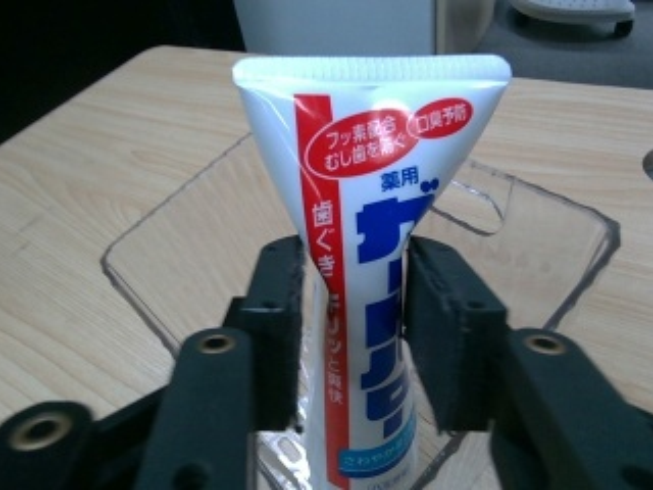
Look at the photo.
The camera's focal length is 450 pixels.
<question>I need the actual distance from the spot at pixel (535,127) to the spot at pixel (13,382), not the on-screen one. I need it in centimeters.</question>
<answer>The Euclidean distance from the spot at pixel (535,127) to the spot at pixel (13,382) measures 36.0 centimetres.</answer>
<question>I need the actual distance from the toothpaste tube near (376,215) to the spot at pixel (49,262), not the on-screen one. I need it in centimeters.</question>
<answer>The Euclidean distance from the toothpaste tube near (376,215) to the spot at pixel (49,262) measures 29.0 centimetres.</answer>
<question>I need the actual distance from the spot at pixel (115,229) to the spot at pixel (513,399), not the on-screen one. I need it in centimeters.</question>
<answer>The Euclidean distance from the spot at pixel (115,229) to the spot at pixel (513,399) measures 30.2 centimetres.</answer>
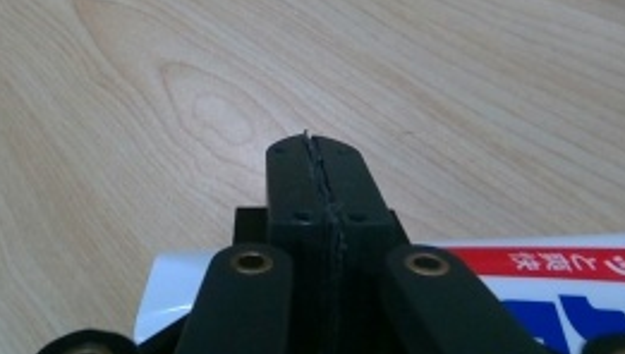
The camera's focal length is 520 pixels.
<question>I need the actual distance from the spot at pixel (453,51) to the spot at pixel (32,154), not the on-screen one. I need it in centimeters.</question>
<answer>The Euclidean distance from the spot at pixel (453,51) to the spot at pixel (32,154) measures 14.1 centimetres.</answer>
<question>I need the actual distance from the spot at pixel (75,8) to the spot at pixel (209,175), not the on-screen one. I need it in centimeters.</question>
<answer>The Euclidean distance from the spot at pixel (75,8) to the spot at pixel (209,175) measures 9.7 centimetres.</answer>
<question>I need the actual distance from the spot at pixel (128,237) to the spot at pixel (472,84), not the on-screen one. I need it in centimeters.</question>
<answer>The Euclidean distance from the spot at pixel (128,237) to the spot at pixel (472,84) measures 11.2 centimetres.</answer>
